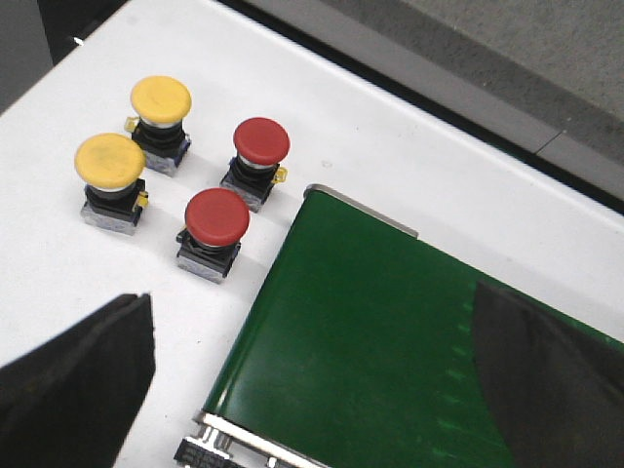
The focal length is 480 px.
With y measured downward from the top of the image, whose center has the lower y number, the red button at pixel 217,214 or the yellow button at pixel 161,99?

The yellow button

Suppose the image is a map with north at the top. Is the yellow button at pixel 161,99 north of the red button at pixel 217,214?

Yes

